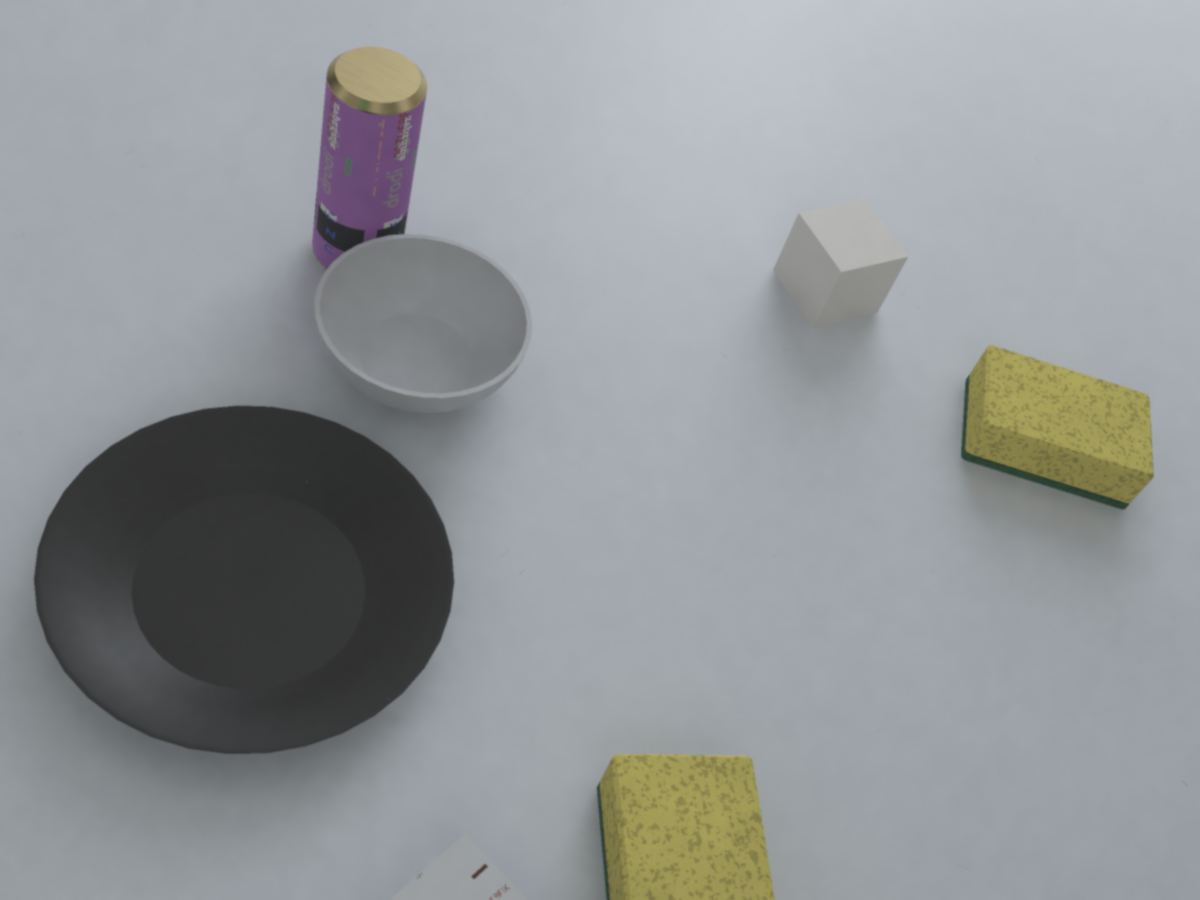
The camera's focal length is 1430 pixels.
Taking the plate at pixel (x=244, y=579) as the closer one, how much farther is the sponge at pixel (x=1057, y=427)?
14.3 cm.
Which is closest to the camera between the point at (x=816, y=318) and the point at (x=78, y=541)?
The point at (x=78, y=541).
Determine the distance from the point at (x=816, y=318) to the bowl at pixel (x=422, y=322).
24.9 cm.
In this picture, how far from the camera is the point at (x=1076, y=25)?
118.9 cm.
